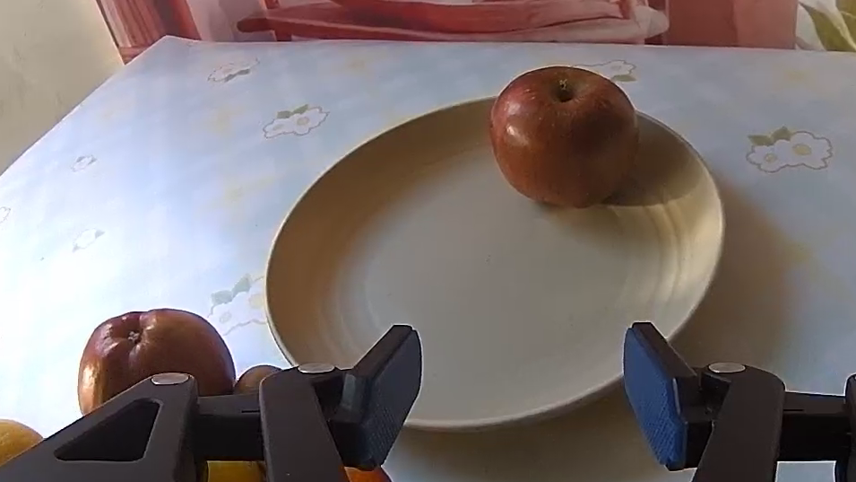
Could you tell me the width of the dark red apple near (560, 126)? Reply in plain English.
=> The breadth of the dark red apple near (560, 126) is about 6.7 cm.
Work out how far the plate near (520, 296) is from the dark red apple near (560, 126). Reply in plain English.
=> The plate near (520, 296) and the dark red apple near (560, 126) are 7.6 cm apart.
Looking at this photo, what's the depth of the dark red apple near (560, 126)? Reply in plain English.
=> The z-distance from the camera to the dark red apple near (560, 126) is 29.5 cm.
